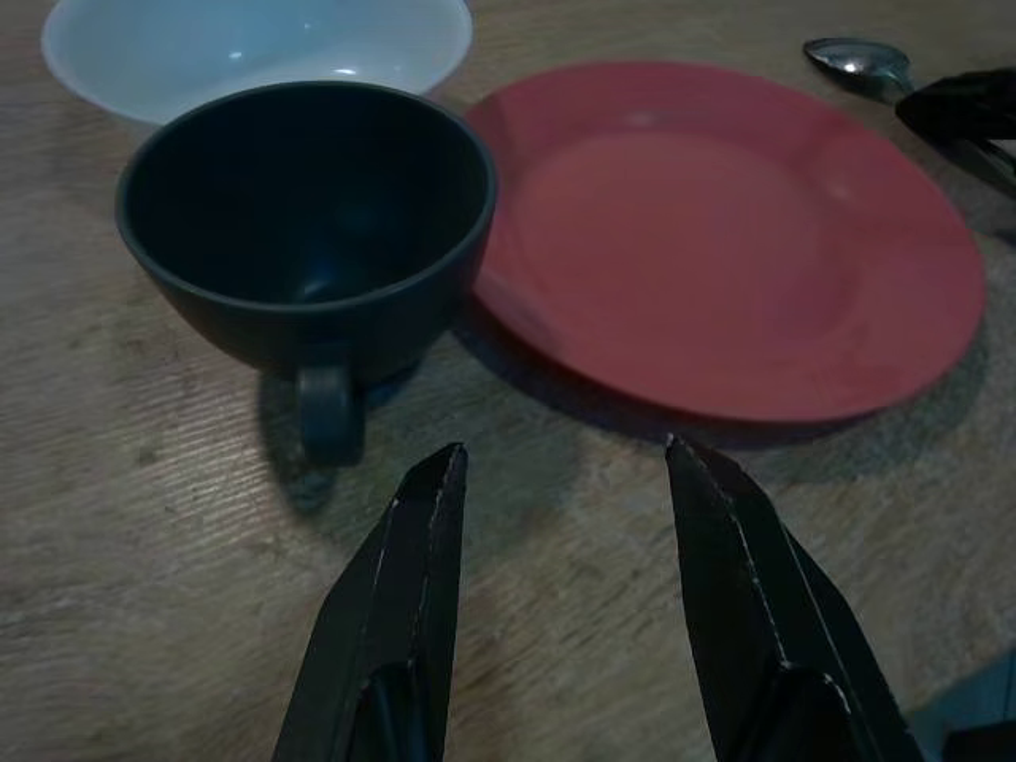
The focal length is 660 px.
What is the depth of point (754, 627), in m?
0.070
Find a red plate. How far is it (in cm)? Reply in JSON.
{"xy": [715, 246], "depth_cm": 26.0}
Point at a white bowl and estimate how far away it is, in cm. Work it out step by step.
Position in the image: (92, 48)
Edge pixels: (48, 64), (457, 64)
Apparent size = 457 - 48 = 409 px
Real size ≈ 13.9 cm
Depth = focal length · real size / apparent size = 660 · 13.9 / 409 = 22.4 cm
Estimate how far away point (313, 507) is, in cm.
17.9
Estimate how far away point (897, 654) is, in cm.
16.7
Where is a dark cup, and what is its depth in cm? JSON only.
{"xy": [308, 218], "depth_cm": 21.0}
